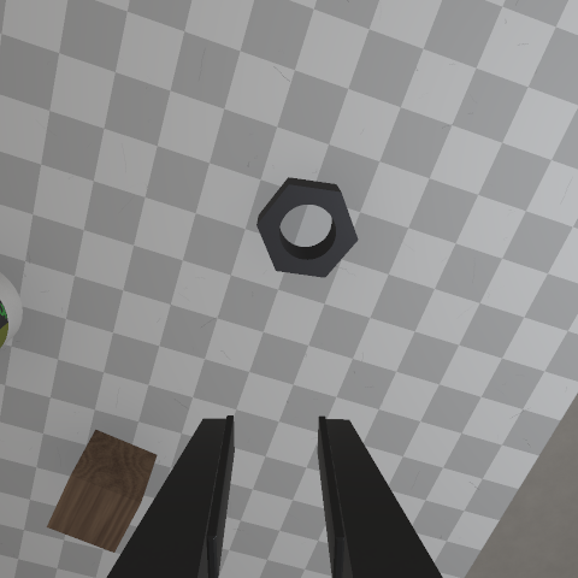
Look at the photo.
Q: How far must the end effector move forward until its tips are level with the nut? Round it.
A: Approximately 14 cm.
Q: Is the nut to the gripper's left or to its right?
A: Right.
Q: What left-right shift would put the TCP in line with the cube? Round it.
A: Left 8 cm.
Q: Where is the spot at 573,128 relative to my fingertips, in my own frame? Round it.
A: Right 13 cm, then up 5 cm, then forward 15 cm.
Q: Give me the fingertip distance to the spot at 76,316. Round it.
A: Approximately 19 cm.
